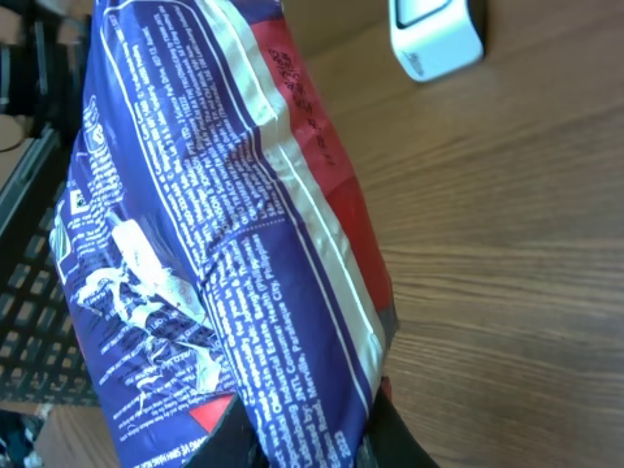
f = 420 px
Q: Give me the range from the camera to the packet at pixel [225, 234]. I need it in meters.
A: about 0.069 m
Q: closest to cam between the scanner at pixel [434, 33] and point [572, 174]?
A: point [572, 174]
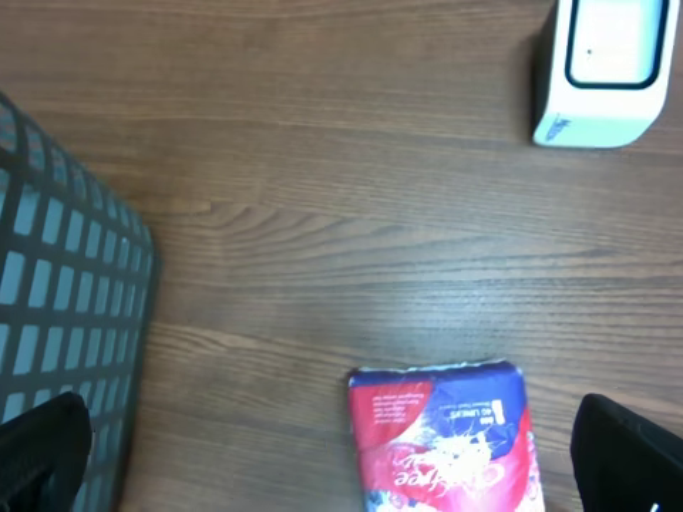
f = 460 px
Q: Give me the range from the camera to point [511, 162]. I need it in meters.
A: about 0.442 m
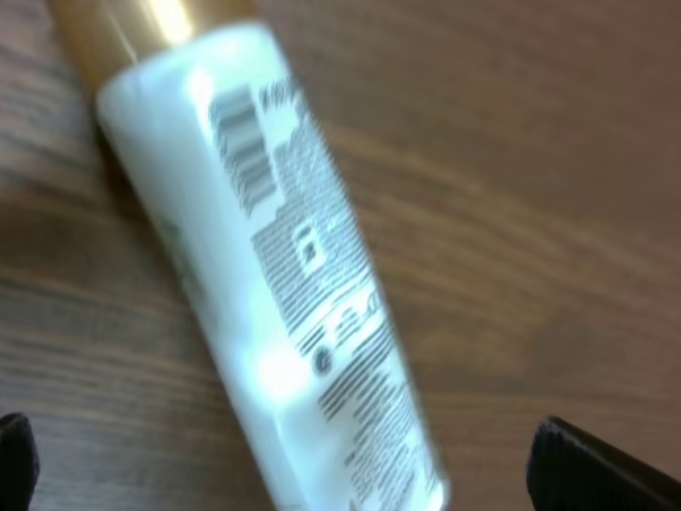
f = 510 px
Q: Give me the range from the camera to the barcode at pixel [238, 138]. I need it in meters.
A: about 0.116 m
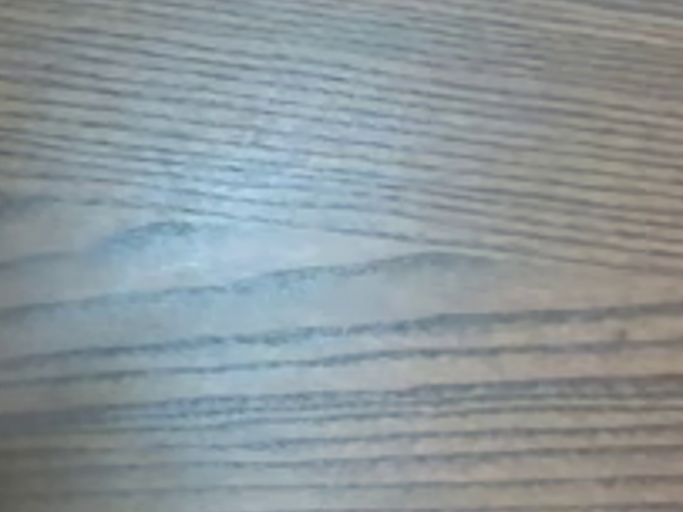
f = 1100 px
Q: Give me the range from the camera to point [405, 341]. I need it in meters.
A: about 0.345 m
